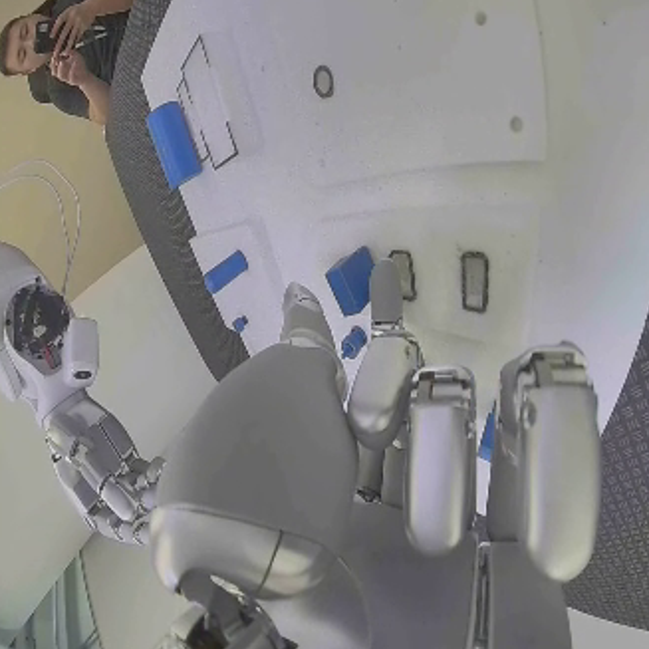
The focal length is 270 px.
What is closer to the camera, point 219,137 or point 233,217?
point 219,137

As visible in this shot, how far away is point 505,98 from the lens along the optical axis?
64 millimetres

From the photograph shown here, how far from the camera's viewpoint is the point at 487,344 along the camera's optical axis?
11.1 centimetres

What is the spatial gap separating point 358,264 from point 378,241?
1.4cm

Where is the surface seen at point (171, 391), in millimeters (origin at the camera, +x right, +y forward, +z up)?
(-837, 1316, -284)

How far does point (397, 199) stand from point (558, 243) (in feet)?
0.219

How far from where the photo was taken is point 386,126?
9.6 cm

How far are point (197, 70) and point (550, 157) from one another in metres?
0.198

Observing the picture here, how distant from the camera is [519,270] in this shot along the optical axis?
87 mm

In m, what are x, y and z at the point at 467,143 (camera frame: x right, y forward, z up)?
(0.050, 0.079, 0.052)

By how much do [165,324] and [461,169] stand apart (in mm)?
1496

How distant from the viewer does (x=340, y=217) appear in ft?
0.447

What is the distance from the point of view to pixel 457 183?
0.090 metres

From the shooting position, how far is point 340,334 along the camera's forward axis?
187 mm

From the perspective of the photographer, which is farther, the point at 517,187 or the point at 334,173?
the point at 334,173

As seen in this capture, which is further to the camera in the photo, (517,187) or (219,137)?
(219,137)

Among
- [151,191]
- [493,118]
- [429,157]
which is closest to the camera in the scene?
[493,118]

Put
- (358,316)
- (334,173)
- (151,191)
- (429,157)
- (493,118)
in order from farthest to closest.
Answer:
(151,191)
(358,316)
(334,173)
(429,157)
(493,118)

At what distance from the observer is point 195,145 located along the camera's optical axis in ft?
0.634

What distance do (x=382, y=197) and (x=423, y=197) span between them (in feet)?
0.066

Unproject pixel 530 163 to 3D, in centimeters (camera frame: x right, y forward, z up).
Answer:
(6.9, 7.0, 4.5)

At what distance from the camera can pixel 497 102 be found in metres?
0.066

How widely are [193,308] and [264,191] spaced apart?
0.965 ft
